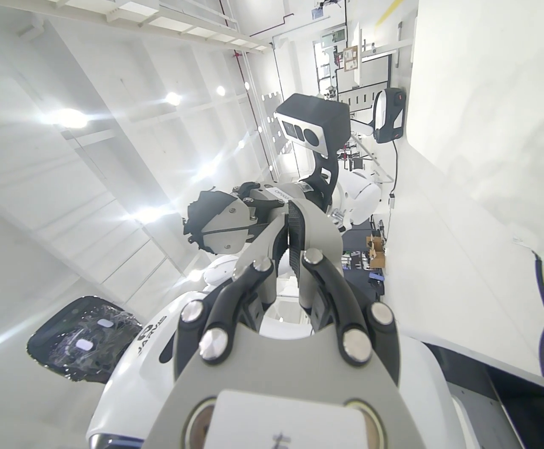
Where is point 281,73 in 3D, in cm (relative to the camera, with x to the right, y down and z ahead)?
(-21.0, -444.4, 613.1)

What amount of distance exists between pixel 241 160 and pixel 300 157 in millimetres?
2251

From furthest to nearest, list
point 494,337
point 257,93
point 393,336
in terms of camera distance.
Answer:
point 257,93, point 494,337, point 393,336

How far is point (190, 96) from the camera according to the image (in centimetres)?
467.2

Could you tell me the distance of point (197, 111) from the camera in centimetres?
480.7

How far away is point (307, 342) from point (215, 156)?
5.882 metres

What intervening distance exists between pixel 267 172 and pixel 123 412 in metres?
7.492

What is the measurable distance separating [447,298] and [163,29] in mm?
6642

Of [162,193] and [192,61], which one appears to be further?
[192,61]

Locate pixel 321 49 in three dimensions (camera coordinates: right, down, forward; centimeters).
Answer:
(92.9, -457.2, 538.4)

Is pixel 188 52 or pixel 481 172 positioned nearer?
pixel 481 172

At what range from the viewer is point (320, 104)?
6.13 inches

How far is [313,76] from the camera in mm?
5797

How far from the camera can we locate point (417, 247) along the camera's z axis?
2.338 meters

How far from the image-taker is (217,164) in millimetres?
5412

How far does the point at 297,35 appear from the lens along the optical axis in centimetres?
539.5

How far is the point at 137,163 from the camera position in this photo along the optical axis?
3781mm

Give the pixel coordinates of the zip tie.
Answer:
[226, 229]
